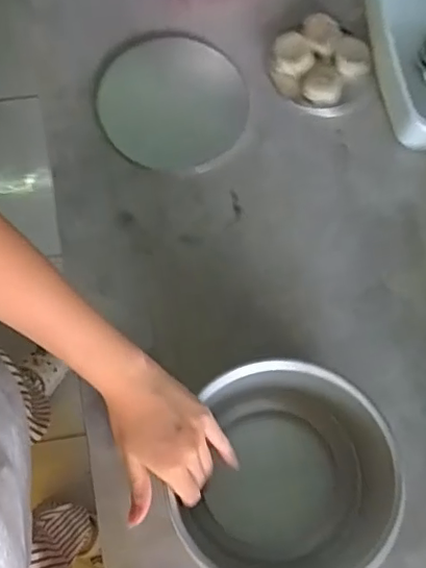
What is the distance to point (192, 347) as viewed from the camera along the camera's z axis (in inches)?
23.57

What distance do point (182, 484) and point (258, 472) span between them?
10.6 centimetres

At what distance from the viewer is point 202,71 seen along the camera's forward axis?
2.318 feet

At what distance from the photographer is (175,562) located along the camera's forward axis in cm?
51.8

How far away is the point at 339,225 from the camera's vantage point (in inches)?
25.28

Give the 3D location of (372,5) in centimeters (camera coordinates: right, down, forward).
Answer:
(17.1, -29.3, 70.9)

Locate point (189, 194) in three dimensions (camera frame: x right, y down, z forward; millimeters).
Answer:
(-26, -89, 652)

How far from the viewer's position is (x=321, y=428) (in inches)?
20.79

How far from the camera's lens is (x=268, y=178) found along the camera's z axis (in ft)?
2.172

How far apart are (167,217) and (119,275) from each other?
8.1 centimetres

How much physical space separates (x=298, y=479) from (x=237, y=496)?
0.184 feet

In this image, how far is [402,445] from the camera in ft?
1.862

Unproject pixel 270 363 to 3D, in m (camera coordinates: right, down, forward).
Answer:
(0.047, 0.069, 0.496)

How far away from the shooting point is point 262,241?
63.0 cm

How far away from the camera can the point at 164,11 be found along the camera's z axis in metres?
0.719
